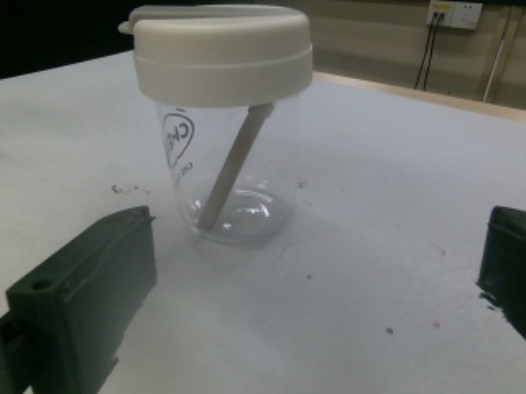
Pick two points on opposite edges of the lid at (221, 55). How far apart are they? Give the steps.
True span ≈ 7.5 cm
Edge pixels: (135, 55), (311, 55)
Span in pixels = 311 − 135 = 176 px
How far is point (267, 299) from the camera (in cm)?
17.4
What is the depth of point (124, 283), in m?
0.076
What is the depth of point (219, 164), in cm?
16.5
